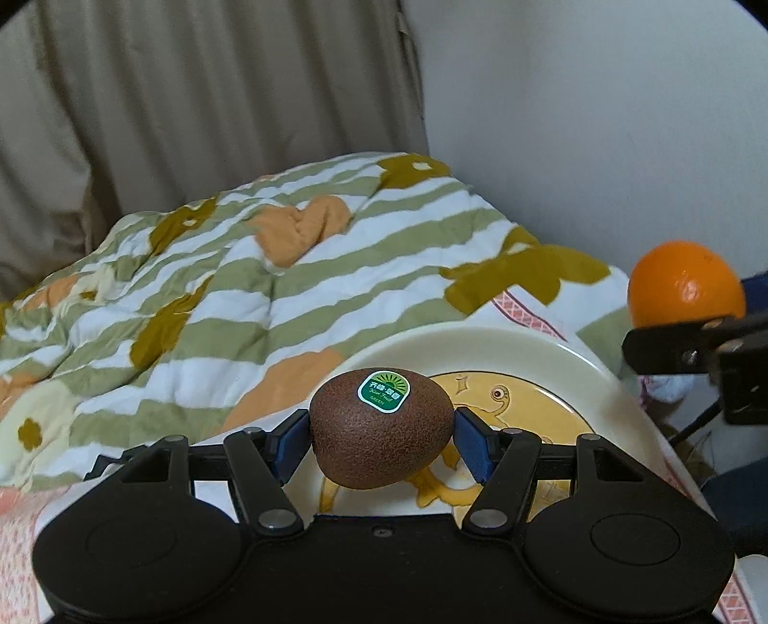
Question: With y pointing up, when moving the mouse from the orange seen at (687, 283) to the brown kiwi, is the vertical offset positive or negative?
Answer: negative

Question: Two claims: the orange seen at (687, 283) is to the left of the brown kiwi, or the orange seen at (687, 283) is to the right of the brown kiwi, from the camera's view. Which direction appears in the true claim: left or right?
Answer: right

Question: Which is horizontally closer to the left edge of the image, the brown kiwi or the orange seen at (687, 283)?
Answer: the brown kiwi

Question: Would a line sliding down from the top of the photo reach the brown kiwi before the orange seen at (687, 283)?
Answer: no

